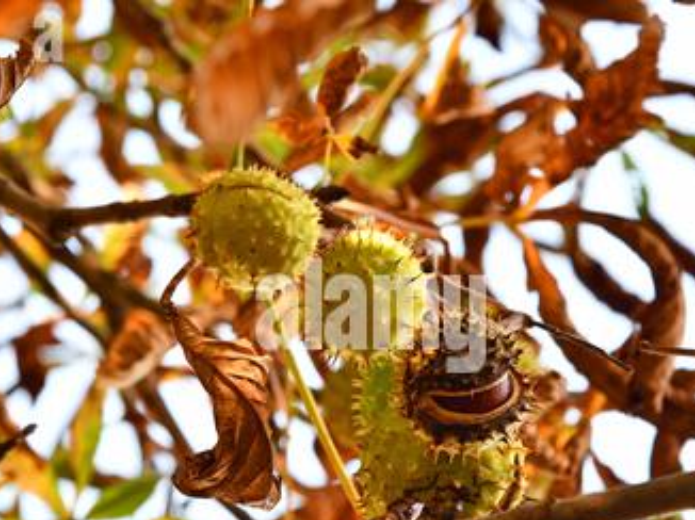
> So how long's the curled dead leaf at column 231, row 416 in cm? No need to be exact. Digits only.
9
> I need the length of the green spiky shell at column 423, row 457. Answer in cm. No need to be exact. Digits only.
7
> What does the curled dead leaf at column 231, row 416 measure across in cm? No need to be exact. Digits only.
4
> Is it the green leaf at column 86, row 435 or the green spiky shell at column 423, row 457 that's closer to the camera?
green spiky shell
